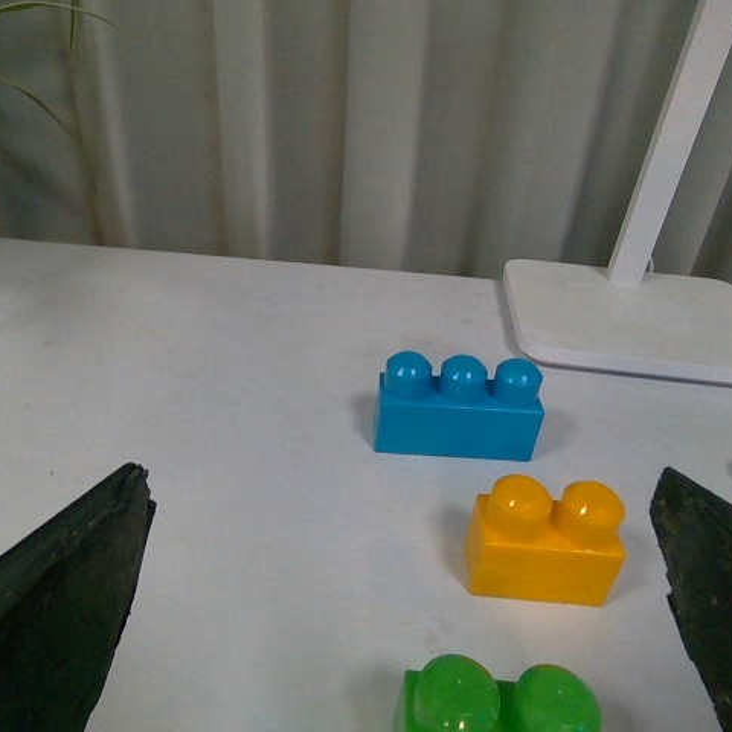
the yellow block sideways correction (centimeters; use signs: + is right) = +7.8
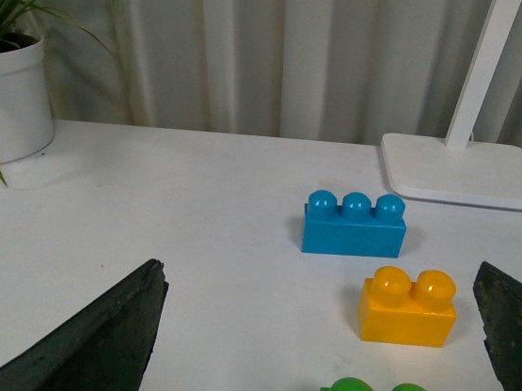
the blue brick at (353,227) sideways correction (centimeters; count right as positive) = +5.7
